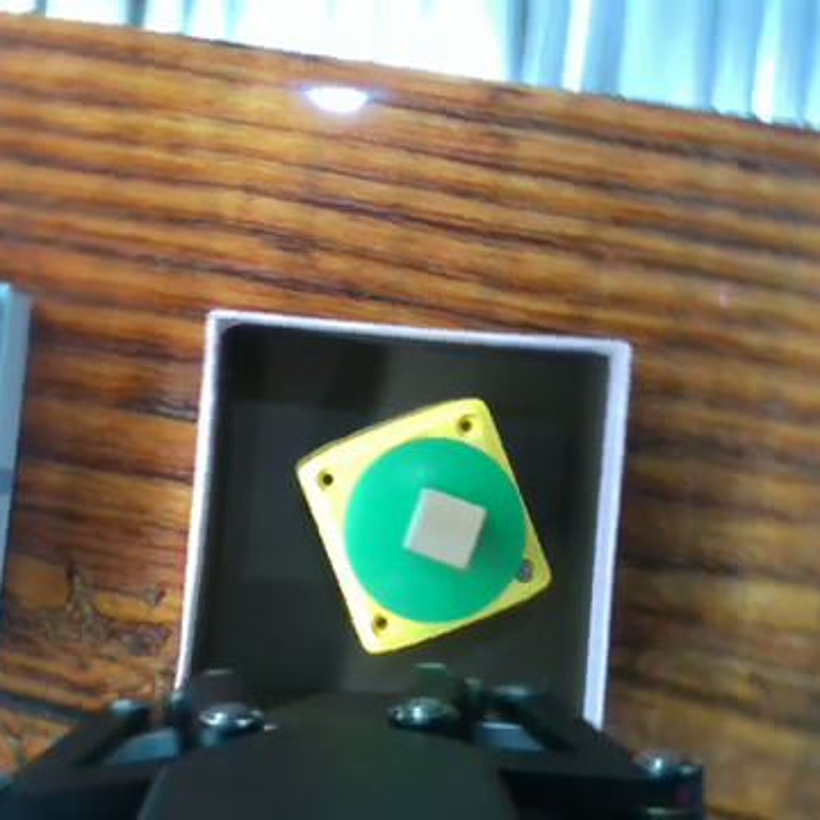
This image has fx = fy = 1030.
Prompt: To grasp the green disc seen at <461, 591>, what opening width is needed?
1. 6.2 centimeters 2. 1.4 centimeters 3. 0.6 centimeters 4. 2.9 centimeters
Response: 1.

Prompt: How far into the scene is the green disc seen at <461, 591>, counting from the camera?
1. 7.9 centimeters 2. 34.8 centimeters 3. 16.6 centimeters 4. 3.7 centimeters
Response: 2.

